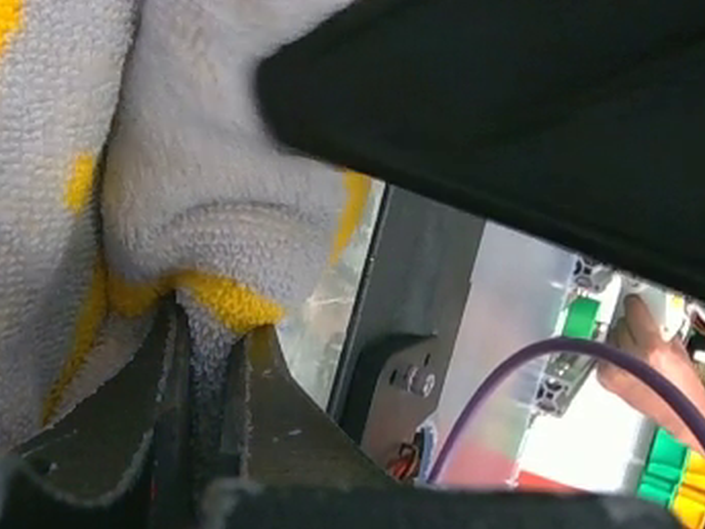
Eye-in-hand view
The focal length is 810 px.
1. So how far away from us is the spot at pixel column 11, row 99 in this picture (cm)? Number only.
9.9
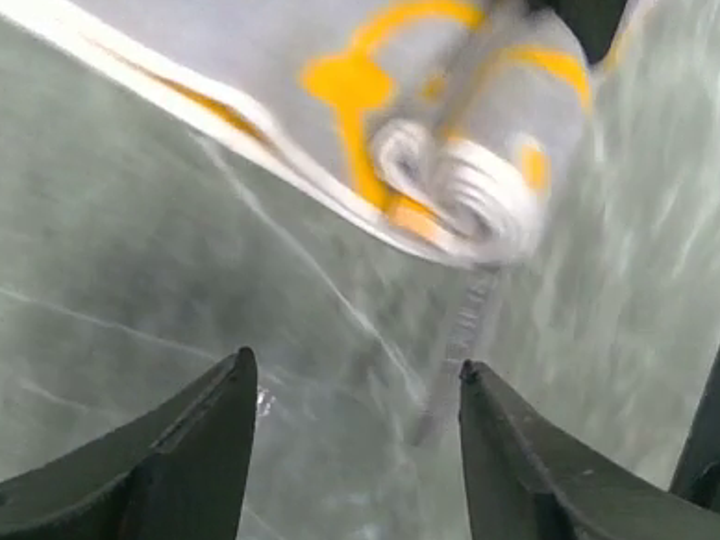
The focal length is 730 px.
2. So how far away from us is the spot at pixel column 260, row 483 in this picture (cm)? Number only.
21.7
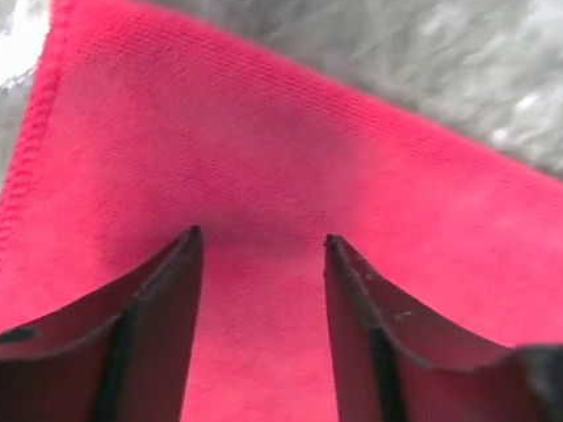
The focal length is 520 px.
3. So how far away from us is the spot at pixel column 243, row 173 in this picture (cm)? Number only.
15.4
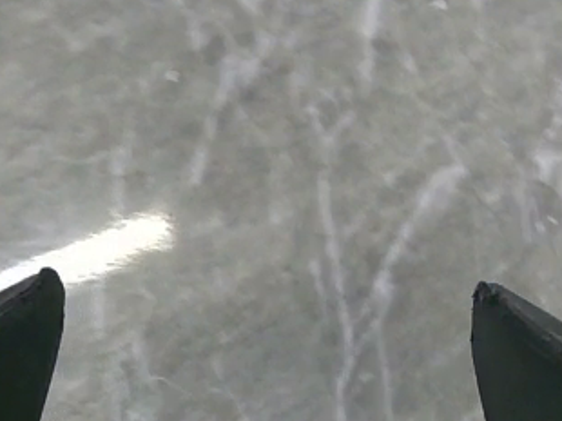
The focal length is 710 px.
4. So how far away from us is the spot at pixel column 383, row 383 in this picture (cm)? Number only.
43.0
